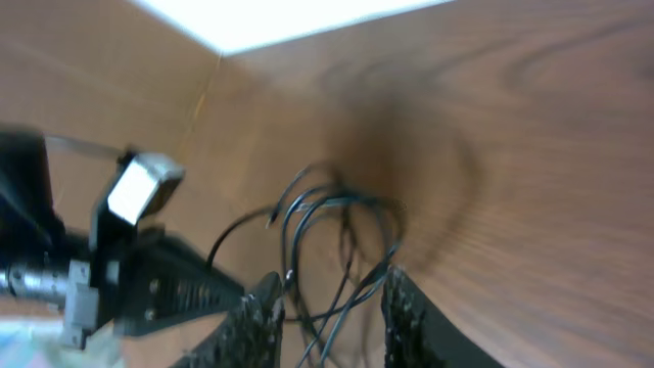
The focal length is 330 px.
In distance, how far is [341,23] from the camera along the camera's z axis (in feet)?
1.747

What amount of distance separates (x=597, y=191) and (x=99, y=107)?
93.1cm

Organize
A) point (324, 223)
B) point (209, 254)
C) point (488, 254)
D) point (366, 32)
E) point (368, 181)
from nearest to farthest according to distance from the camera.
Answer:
point (488, 254)
point (368, 181)
point (324, 223)
point (366, 32)
point (209, 254)

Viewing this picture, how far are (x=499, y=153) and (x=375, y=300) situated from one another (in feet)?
0.602

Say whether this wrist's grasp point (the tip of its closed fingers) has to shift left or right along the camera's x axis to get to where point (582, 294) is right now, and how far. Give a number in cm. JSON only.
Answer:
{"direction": "right", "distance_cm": 17.6}

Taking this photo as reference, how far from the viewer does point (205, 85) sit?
0.917 metres

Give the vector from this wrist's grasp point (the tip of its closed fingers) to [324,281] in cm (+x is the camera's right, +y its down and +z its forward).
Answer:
(0.1, 8.3, 30.0)

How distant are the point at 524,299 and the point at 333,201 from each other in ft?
0.769

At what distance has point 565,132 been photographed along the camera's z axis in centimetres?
26.0

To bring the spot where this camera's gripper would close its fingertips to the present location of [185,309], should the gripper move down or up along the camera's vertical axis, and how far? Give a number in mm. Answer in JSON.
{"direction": "down", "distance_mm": 60}

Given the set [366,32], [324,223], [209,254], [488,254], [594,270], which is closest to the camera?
[594,270]

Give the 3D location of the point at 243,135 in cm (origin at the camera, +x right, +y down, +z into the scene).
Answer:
(-16.3, -9.5, 67.4)

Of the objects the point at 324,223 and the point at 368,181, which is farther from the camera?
the point at 324,223

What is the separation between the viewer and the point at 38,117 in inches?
28.36

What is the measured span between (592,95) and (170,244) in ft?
1.150

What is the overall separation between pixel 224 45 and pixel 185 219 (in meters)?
0.451

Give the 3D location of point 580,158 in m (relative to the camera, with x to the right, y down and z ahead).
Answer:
(0.194, -0.018, 0.247)

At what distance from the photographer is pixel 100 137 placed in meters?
0.798

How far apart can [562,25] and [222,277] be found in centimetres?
35.9

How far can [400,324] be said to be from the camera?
0.235 feet

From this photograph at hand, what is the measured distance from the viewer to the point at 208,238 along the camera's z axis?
0.647 metres

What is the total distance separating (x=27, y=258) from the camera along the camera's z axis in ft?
0.763

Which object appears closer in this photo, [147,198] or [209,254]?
[147,198]

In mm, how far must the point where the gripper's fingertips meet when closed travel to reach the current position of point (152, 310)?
199

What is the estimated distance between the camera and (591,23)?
10.66 inches

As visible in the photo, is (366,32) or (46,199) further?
(366,32)

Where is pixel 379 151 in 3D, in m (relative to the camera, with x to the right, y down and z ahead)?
(0.066, -0.036, 0.396)
